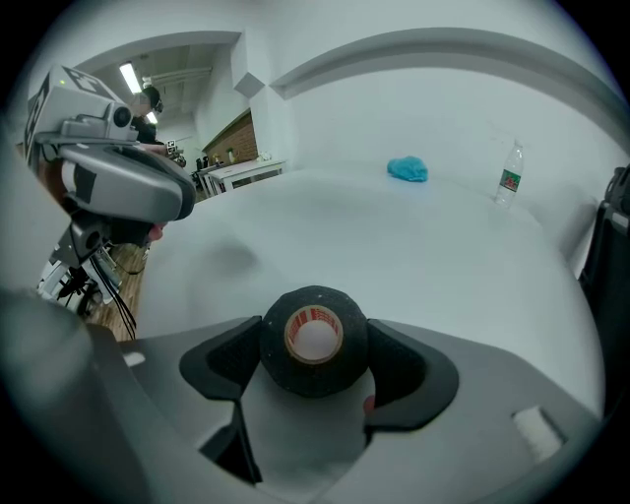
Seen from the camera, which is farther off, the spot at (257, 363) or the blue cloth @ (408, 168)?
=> The blue cloth @ (408, 168), it's more distant.
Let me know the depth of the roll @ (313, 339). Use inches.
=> It's roughly 4.3 inches from the lens.
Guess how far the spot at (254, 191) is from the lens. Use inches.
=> I'd estimate 16.7 inches.
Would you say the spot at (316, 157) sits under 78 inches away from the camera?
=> Yes
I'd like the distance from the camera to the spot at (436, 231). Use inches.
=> Roughly 7.7 inches.
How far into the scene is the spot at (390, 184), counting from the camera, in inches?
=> Somewhere near 15.7 inches.
